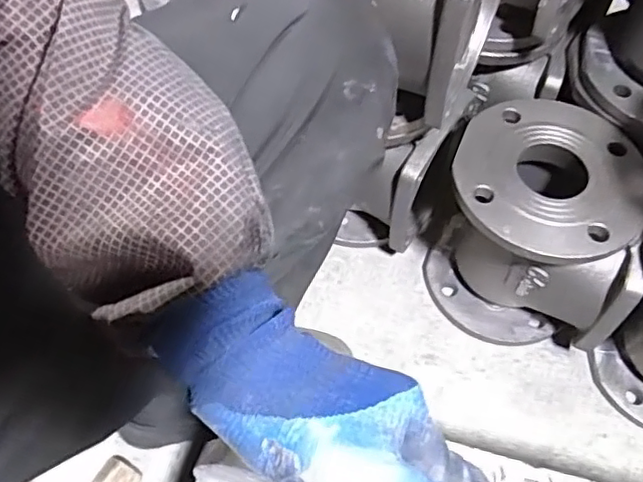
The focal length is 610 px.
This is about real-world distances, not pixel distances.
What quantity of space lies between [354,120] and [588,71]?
387 millimetres

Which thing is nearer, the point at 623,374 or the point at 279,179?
the point at 279,179

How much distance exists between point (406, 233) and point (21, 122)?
45.7 cm

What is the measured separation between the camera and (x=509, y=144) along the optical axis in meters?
0.558

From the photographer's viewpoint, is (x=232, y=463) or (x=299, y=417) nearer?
(x=299, y=417)

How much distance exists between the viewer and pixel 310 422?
22.1cm

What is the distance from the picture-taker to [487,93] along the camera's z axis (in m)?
0.690

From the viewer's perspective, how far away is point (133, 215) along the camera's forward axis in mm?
239

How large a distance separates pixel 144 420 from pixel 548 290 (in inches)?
15.54

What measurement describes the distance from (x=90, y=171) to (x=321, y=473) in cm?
14.4

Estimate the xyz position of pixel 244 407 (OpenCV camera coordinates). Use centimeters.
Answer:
(-2.9, 6.2, 23.0)

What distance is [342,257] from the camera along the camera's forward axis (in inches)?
28.38

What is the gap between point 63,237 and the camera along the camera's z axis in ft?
0.811

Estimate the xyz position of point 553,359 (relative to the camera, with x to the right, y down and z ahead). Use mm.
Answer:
(252, 129, 650)

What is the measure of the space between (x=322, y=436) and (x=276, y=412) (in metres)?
0.019

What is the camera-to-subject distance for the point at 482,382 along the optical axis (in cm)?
64.3

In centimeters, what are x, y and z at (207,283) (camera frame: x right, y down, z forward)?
(-4.2, 1.6, 22.8)

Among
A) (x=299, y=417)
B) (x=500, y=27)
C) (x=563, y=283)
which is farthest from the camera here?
(x=500, y=27)

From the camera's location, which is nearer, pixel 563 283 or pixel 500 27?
pixel 563 283

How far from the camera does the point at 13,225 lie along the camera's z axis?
0.973 ft

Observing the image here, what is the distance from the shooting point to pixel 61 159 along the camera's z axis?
24.2 centimetres

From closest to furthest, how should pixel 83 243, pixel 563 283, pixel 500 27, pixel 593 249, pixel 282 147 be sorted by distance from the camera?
pixel 83 243
pixel 282 147
pixel 593 249
pixel 563 283
pixel 500 27
